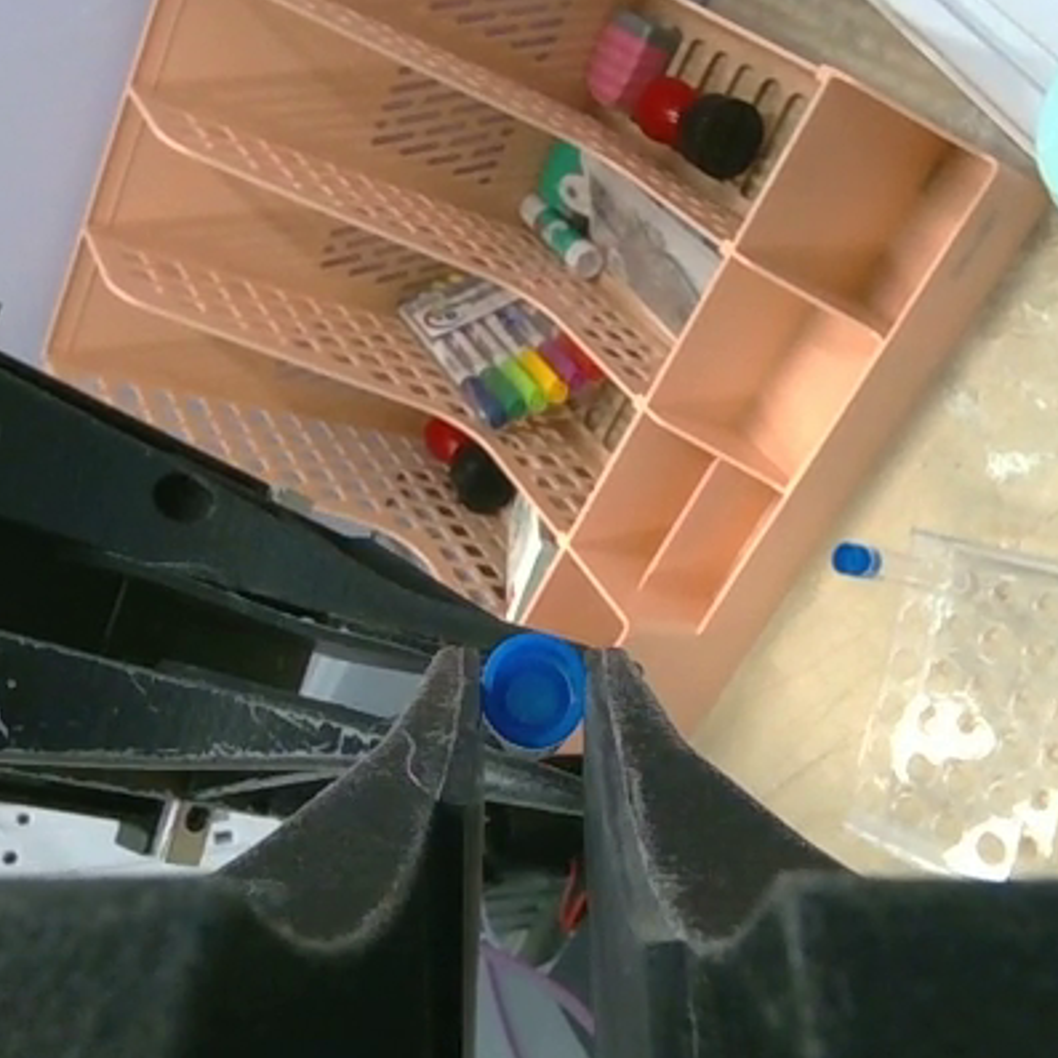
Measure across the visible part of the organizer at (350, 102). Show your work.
Real size: about 41.7 cm
Opposite edges: (142, 50), (873, 462)
Size in pixels = sqrt((873 - 142)^2 + (462 - 50)^2) = 839 px
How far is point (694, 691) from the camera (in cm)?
58.1
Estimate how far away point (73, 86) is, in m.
0.60
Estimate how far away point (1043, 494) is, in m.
0.47
